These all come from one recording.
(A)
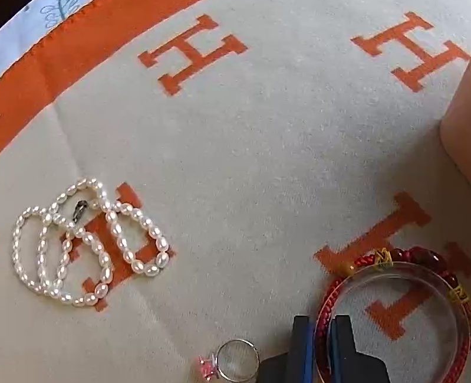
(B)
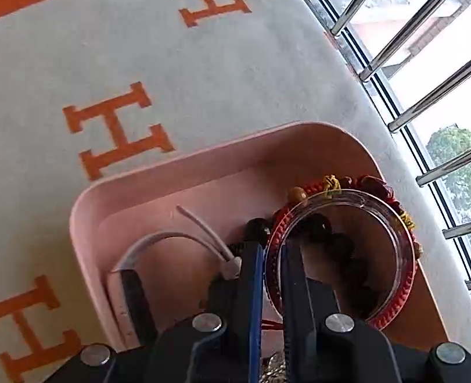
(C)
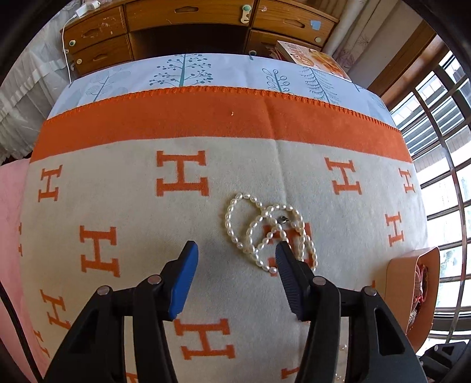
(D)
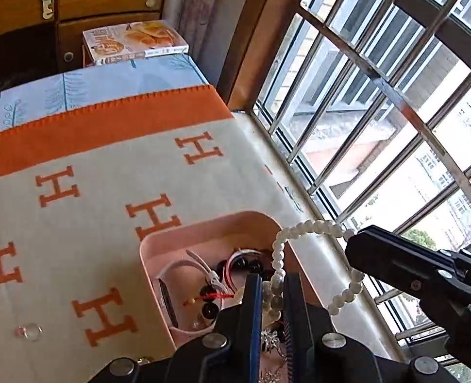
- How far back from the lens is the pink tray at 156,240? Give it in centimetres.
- About 24.2 centimeters.
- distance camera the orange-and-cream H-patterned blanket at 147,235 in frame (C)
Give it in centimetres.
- 13.4 centimeters or so.
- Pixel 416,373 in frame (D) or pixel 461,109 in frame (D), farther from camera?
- Looks like pixel 461,109 in frame (D).
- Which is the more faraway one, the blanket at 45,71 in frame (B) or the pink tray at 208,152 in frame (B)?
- The blanket is farther.
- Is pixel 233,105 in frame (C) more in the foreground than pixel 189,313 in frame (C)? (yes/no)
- No.
